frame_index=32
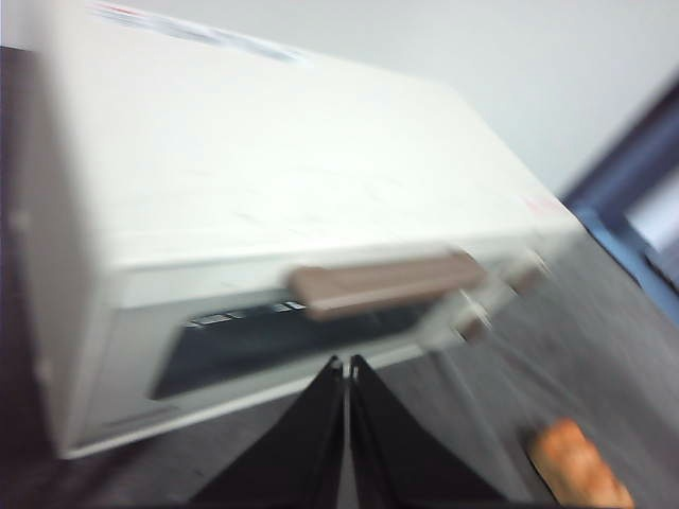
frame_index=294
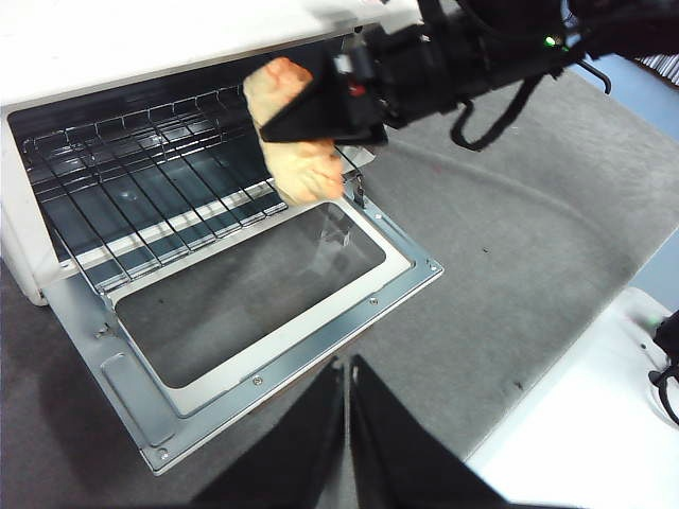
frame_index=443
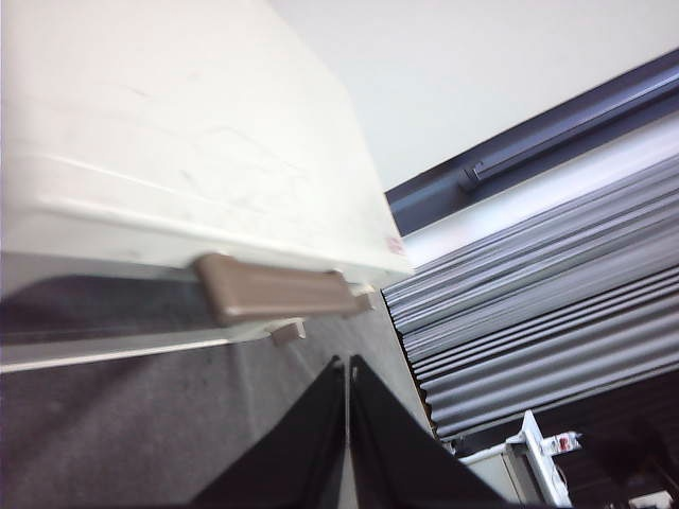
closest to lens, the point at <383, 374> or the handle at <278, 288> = handle at <278, 288>
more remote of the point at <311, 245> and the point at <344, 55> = point at <344, 55>
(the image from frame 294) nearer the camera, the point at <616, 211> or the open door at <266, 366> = open door at <266, 366>
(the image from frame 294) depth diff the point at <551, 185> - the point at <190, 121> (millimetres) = 146
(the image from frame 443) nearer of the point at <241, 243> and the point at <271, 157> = point at <241, 243>
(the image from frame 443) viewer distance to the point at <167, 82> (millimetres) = 181
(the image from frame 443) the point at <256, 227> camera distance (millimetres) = 200
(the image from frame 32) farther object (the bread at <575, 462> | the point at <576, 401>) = point at <576, 401>
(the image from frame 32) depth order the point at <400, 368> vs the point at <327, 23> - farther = point at <327, 23>
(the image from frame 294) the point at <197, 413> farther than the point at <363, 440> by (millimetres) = 234
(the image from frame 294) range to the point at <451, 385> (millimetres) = 429
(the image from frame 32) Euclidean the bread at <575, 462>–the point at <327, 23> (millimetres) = 642
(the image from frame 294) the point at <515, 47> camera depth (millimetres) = 291
